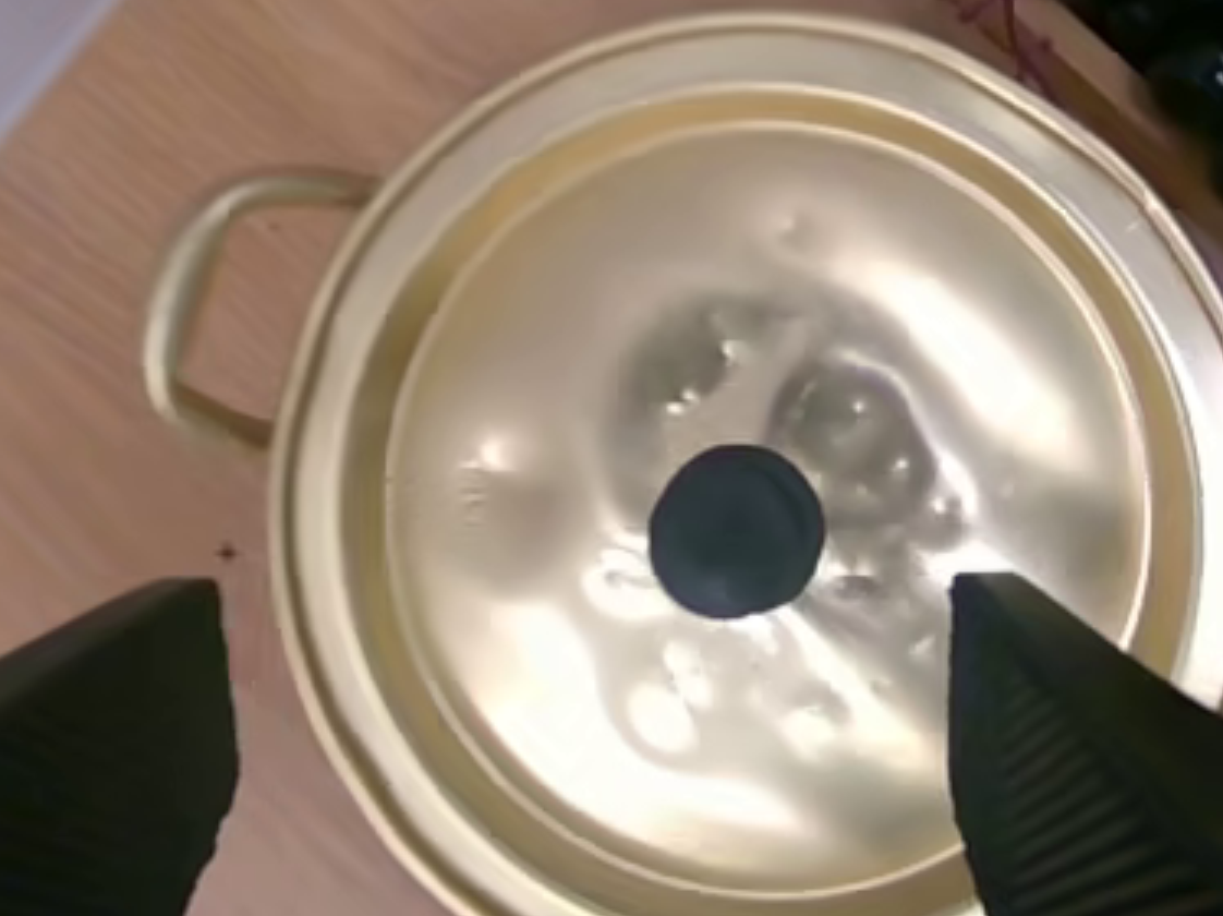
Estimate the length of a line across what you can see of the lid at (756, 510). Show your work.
Actual size ≈ 17.0 cm
Edge pixels: (419, 871), (1098, 146)
Size in pixels = √((1098 - 419)² + (871 - 146)²) = 993 px
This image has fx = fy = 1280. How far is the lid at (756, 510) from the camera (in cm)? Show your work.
Depth = focal length · actual size / size in pixels = 1280 · 17.0 / 993 = 21.9 cm
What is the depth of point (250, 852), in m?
0.303
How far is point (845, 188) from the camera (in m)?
0.217
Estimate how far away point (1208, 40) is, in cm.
23.8
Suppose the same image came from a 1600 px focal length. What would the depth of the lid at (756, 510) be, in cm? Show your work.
Depth = focal length · actual size / size in pixels = 1600 · 17.0 / 993 = 27.4 cm
